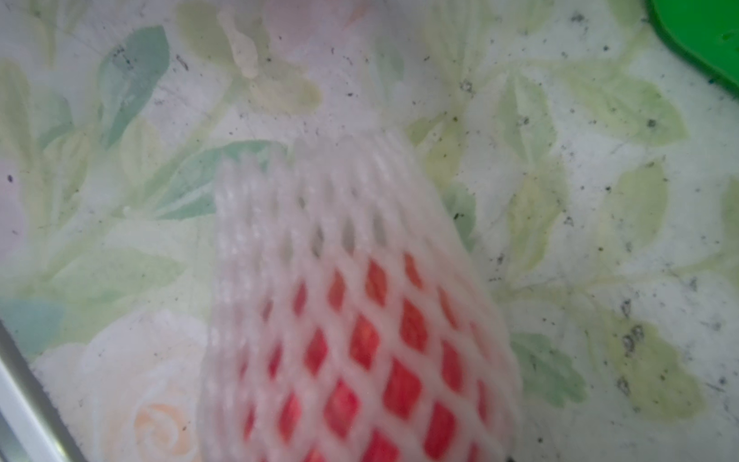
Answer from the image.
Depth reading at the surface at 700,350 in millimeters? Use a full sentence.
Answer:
The surface at 700,350 has a depth from the camera of 123 mm.
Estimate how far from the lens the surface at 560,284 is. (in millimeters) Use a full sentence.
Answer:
From the lens, the surface at 560,284 is about 121 mm away.
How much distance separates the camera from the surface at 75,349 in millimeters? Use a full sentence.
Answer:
The camera depth at the surface at 75,349 is 103 mm.
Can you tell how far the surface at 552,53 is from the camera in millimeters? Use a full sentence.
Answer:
From where the picture was taken, the surface at 552,53 is about 134 mm away.
